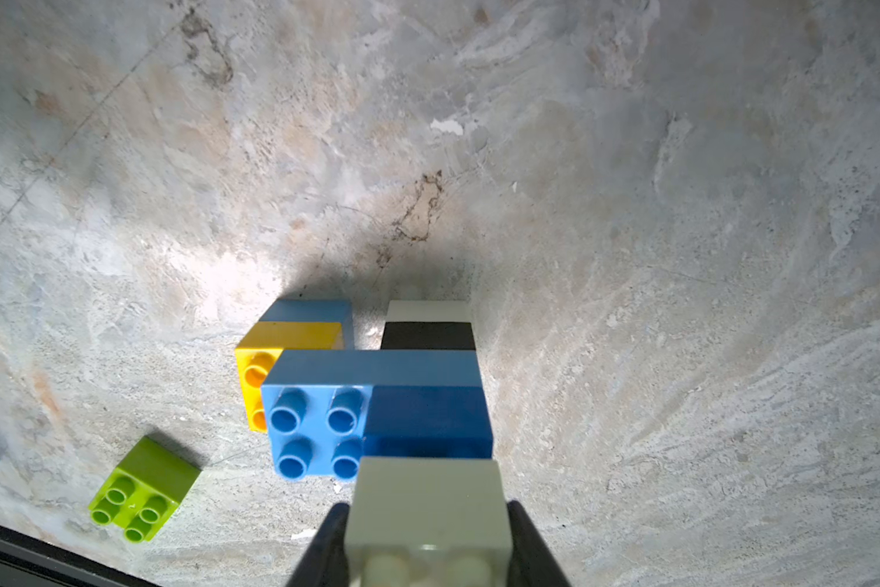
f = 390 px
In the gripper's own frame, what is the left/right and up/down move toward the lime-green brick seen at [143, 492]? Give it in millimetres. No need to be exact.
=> left: 130 mm, down: 70 mm
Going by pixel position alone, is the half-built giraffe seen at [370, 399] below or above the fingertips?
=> above
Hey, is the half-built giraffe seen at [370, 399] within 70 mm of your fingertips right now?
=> yes
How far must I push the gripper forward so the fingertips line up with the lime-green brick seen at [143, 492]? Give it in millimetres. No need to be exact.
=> 62 mm
